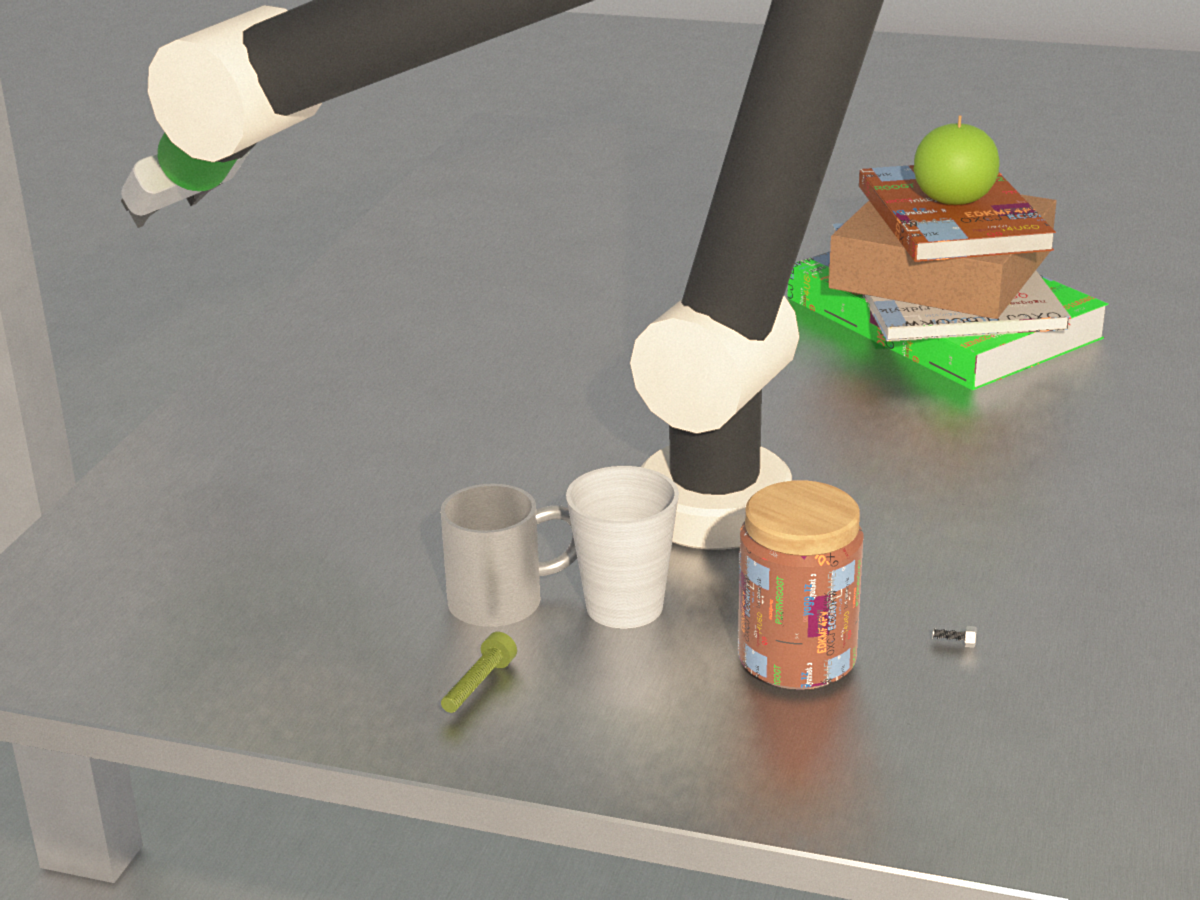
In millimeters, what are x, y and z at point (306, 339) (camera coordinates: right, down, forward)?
(-270, -102, 1699)

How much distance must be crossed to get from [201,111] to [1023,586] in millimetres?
677

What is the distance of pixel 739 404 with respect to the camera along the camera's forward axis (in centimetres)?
130.3

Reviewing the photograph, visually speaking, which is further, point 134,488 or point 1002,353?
point 1002,353

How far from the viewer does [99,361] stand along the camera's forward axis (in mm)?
3711

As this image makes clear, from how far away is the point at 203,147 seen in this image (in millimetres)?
1329

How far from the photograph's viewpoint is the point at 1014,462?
147.1cm

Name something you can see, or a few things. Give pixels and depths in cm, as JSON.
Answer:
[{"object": "cup", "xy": [623, 548], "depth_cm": 123.9}, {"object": "book", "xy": [954, 224], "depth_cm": 160.3}]

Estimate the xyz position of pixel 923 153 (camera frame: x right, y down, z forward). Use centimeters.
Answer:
(28.4, -26.0, 161.7)

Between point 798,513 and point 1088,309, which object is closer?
point 798,513

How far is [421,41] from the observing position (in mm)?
1251

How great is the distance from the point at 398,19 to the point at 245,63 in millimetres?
127

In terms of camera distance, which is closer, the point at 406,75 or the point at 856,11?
the point at 856,11

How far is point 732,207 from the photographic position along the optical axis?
1249mm

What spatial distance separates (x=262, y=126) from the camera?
132.1 cm

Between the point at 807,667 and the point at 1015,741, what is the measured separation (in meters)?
0.139

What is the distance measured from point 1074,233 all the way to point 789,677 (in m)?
0.847

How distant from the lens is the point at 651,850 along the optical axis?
43.69 inches
